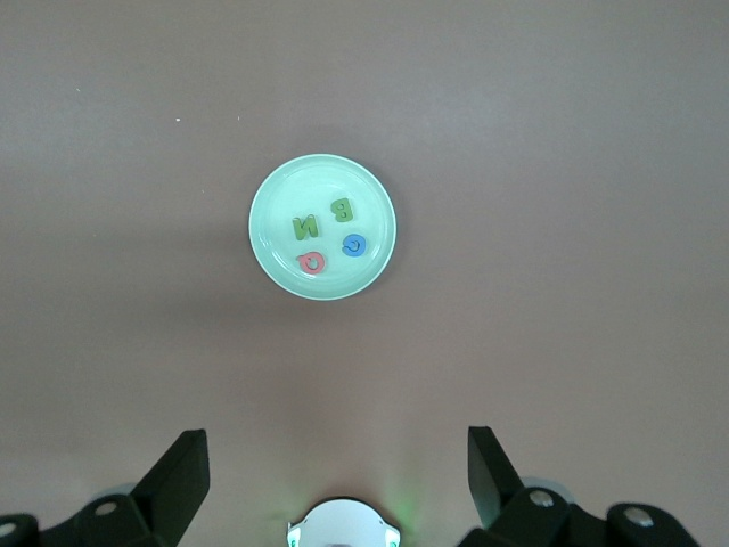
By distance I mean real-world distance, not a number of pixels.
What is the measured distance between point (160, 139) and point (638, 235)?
2.213 feet

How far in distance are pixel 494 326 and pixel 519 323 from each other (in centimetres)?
3.7

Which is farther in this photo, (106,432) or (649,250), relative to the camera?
(106,432)

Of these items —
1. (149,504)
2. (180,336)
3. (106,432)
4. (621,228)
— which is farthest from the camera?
(106,432)

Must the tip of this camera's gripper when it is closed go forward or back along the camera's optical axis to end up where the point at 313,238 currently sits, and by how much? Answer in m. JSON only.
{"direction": "forward", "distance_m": 0.454}

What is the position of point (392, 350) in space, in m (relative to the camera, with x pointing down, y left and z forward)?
(0.113, -0.038, 0.662)

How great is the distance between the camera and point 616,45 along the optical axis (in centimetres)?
55.8

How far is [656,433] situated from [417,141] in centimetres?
59.1

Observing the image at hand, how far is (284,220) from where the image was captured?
61.2cm

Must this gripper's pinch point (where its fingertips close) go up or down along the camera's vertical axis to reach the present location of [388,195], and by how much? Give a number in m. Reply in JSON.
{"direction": "up", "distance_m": 0.169}

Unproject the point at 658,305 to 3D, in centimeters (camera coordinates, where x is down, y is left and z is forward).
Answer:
(4.5, -42.8, 64.1)

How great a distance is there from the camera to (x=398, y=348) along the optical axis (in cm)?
66.1

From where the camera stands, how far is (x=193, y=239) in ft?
2.048

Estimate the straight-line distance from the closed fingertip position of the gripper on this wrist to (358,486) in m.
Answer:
0.629

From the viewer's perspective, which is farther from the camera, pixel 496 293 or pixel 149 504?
pixel 496 293

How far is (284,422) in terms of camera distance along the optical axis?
2.279ft

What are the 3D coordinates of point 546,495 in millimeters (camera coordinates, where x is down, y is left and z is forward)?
(52, -42, 103)

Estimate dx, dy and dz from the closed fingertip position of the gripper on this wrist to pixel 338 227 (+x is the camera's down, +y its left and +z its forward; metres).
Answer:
(-0.126, 0.028, 0.450)

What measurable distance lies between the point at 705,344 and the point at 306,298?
0.601 meters

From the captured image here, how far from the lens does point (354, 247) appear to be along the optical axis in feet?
2.026

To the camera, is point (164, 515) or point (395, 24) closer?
point (164, 515)

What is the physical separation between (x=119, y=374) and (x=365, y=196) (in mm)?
469

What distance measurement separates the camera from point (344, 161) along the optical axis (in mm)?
573

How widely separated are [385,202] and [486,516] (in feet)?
1.620

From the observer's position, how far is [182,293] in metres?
0.644

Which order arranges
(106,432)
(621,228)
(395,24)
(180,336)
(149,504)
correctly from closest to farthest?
(149,504), (395,24), (621,228), (180,336), (106,432)

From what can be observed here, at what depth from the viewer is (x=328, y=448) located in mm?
706
